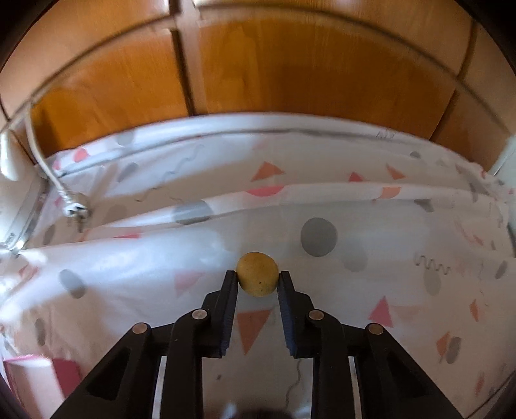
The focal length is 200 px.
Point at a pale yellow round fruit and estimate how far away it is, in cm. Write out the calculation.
Pixel: (257, 269)
Edges: (252, 252), (263, 296)
Span in pixels = √((263 − 252)² + (296 − 252)²) = 45 px
Physical span ≈ 2.9 cm
Distance = focal length × physical span ÷ span in pixels = 200 × 2.9 ÷ 45 = 12.9 cm
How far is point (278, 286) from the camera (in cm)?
12.0
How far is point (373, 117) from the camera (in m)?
0.208
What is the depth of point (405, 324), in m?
0.117
